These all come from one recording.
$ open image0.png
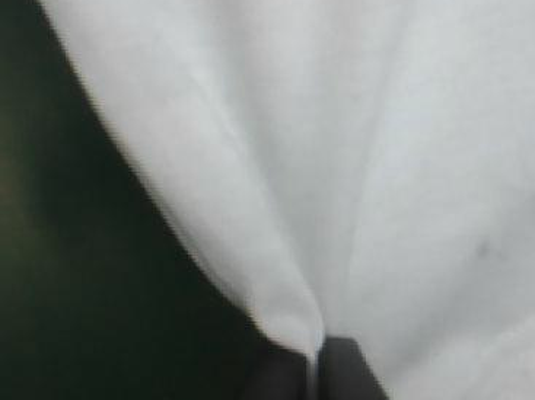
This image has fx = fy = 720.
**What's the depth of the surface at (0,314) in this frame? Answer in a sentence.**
That's 14.2 centimeters.

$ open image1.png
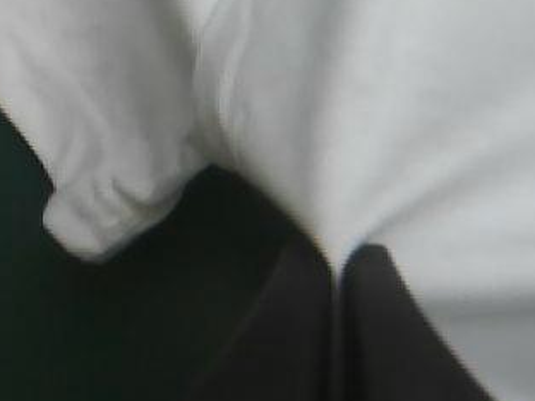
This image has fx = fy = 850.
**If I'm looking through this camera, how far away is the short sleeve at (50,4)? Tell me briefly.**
Close to 25.8 centimeters.

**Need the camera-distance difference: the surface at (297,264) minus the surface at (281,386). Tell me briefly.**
2.6 centimeters, approximately.

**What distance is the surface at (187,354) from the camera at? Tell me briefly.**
Somewhere near 24.8 centimeters.

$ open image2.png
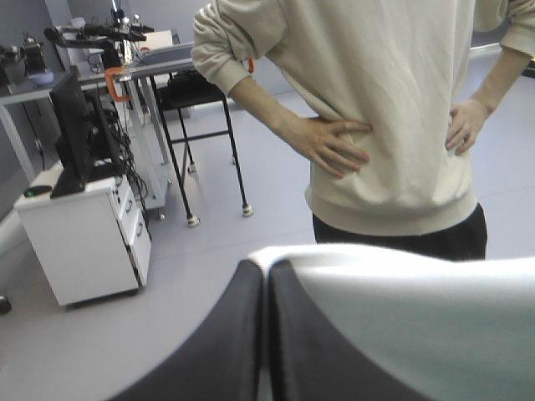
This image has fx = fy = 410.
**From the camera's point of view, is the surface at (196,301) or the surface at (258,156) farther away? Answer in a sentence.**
The surface at (258,156) is the more distant one.

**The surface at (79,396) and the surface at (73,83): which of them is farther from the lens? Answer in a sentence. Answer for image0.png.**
The more distant is the surface at (79,396).

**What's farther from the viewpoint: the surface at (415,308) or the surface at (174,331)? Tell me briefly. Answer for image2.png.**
The surface at (174,331), I'd say.

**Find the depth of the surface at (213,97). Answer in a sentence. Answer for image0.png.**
It's 12.7 centimeters away.

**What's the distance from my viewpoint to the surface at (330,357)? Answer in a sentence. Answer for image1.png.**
The camera is 10.2 centimeters from the surface at (330,357).

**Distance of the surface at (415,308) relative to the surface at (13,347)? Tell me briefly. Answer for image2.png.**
~241.3 centimeters

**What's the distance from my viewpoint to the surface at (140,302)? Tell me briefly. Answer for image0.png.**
14.2 centimeters.

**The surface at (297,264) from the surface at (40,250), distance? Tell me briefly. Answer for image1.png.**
Around 16.1 centimeters.

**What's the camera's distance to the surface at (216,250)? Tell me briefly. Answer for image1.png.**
Roughly 25.3 centimeters.

